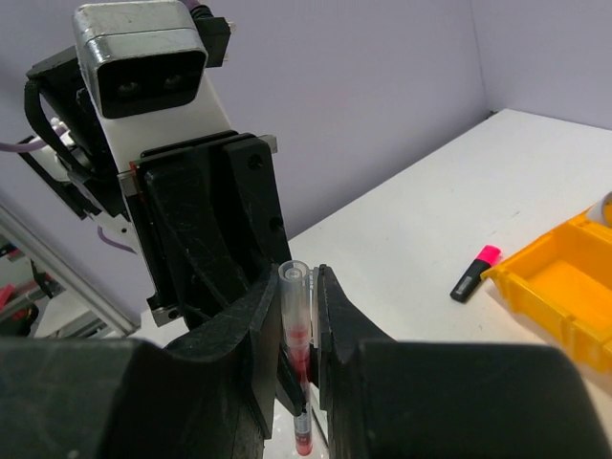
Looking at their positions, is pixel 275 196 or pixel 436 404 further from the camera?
pixel 275 196

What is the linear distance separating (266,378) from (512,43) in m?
0.911

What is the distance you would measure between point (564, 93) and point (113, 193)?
2.713 ft

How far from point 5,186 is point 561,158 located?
990mm

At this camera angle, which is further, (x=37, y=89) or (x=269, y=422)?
(x=37, y=89)

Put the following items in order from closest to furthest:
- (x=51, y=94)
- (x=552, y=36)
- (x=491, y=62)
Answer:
1. (x=51, y=94)
2. (x=552, y=36)
3. (x=491, y=62)

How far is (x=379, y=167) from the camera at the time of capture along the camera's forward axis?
90.4 cm

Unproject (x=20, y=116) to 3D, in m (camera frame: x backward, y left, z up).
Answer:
(-0.596, 0.472, 0.178)

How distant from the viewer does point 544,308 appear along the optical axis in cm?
41.6

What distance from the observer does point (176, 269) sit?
18.1 cm

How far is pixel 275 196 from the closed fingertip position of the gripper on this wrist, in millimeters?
50

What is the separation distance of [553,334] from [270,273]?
0.441 meters

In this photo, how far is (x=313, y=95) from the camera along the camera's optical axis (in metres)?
0.770

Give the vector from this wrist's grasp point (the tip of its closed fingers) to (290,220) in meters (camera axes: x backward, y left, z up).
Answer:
(-0.725, 0.050, 0.034)

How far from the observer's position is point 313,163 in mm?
834

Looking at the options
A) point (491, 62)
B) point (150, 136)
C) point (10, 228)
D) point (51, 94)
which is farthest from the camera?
point (491, 62)

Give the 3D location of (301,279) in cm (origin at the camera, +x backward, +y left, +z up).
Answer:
(-13.1, 0.4, -1.8)

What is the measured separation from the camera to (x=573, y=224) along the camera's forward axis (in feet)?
1.526

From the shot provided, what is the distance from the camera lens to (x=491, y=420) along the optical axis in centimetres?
3.0

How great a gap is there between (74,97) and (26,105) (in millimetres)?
36

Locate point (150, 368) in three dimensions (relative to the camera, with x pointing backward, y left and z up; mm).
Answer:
(-38, 17, -14)

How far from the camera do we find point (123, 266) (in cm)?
78.2

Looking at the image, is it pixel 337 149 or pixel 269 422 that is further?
pixel 337 149

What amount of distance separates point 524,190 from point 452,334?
317 mm

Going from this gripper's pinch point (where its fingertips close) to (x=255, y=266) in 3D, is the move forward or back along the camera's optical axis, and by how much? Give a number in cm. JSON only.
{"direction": "forward", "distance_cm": 3.1}

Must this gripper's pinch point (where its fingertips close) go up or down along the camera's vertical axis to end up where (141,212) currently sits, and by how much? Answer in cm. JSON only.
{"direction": "up", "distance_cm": 2.6}

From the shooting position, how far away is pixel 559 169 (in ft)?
2.164
